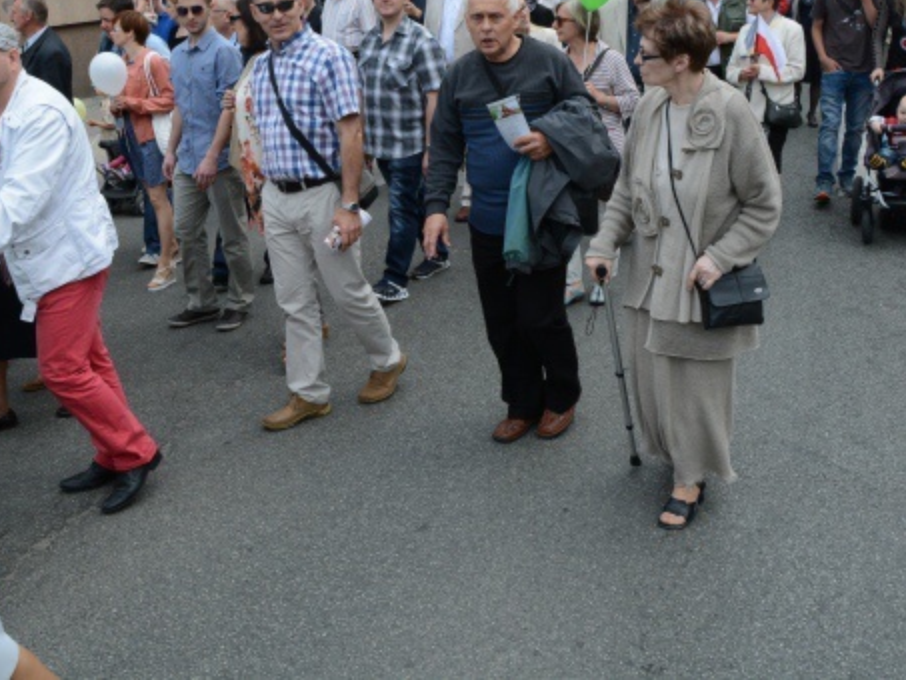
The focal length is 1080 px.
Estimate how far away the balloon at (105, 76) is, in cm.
724.6
